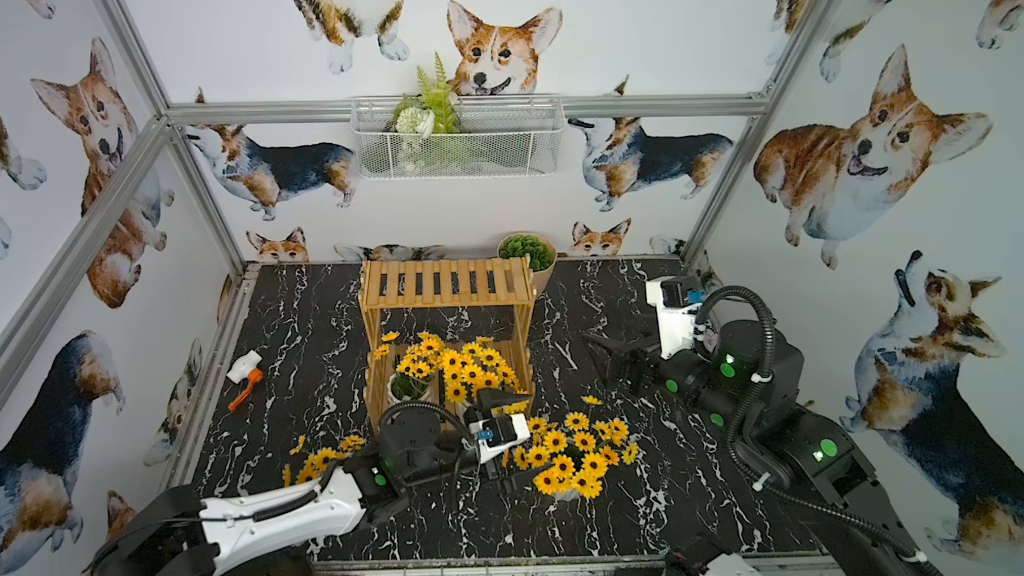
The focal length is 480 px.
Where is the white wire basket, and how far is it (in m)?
(524, 140), 0.870 m
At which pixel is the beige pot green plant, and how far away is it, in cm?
(541, 252), 111.0 cm
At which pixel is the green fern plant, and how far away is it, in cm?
(430, 111), 83.3 cm
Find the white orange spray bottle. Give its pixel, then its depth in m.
(247, 369), 1.006 m
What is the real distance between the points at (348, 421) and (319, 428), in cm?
5.7
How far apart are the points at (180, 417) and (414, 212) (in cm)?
69.8
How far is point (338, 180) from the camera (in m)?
1.091
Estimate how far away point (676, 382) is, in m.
0.543
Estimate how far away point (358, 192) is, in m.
1.115
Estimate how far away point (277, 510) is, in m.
0.498
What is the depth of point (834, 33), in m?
0.821
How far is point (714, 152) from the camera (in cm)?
105.4
